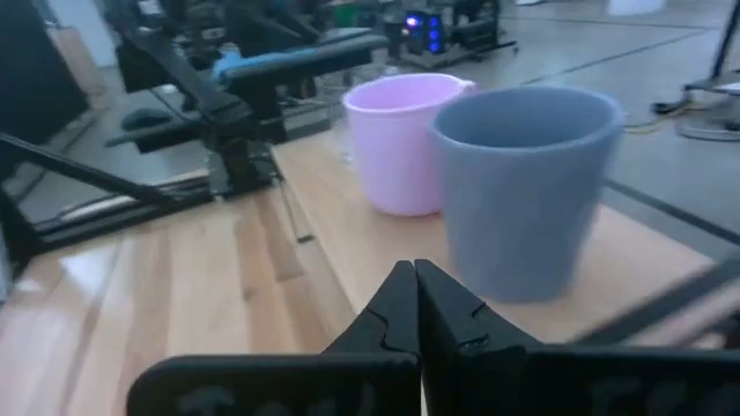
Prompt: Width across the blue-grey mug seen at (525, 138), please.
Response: 2.8 in

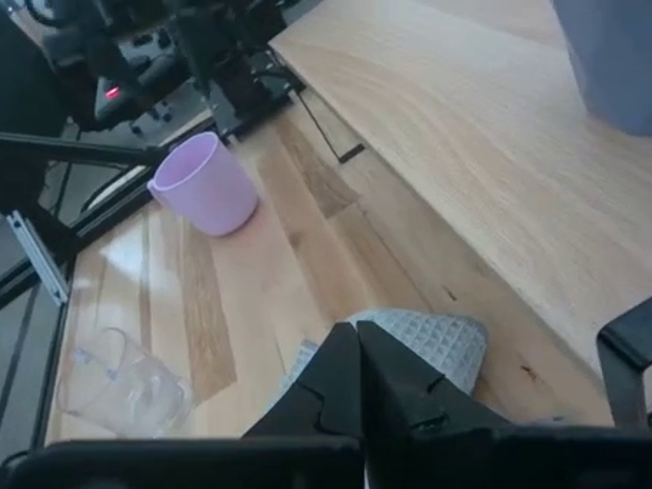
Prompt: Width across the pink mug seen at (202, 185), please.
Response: 4.6 in

